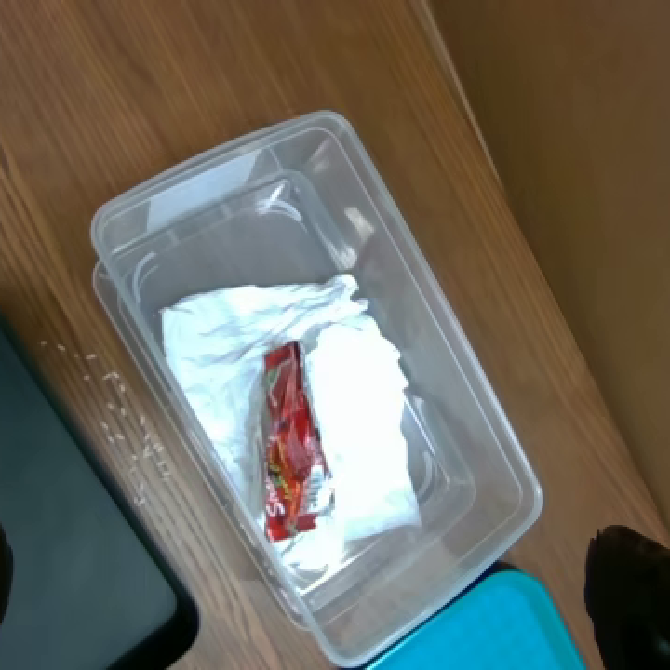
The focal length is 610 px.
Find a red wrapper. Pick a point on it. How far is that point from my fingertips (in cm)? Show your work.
Where the fingertips would meet: at (296, 550), depth: about 9.5 cm
Red wrapper: at (296, 471), depth: about 41.3 cm
Ahead = object depth - fingertip depth = 41.3 - 9.5 = 31.8 cm
Right of the fingertips: about -0.3 cm
Down from the fingertips: about 5.8 cm
Distance = sqrt(ahead^2 + right^2 + down^2) = sqrt(31.8^2 + (-0.3)^2 + 5.8^2) = 32.3 cm
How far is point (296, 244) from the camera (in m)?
0.48
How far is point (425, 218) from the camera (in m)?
0.53
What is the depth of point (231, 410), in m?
0.44
